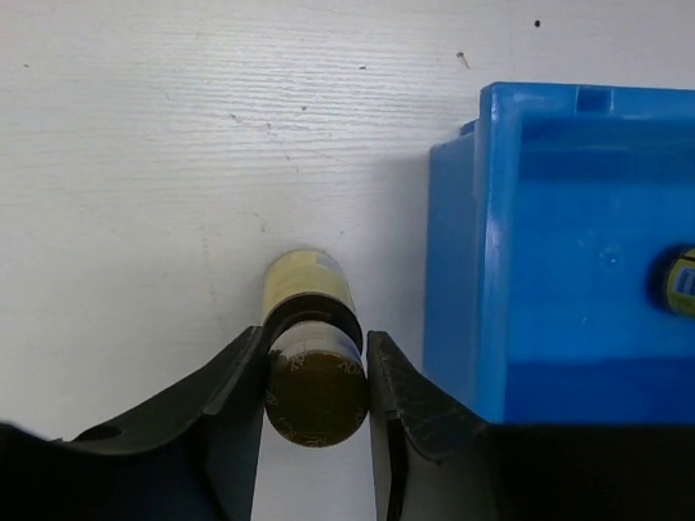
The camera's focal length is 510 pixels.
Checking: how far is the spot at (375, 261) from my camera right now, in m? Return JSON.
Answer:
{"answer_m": 0.288}
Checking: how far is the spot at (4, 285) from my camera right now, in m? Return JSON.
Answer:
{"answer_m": 0.264}
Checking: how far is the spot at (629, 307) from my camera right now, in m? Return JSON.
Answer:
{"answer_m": 0.310}
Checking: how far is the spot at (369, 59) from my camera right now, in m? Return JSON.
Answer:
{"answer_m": 0.273}
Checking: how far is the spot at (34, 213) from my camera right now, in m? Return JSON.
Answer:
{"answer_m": 0.261}
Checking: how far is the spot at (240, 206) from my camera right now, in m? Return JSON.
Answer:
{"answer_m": 0.275}
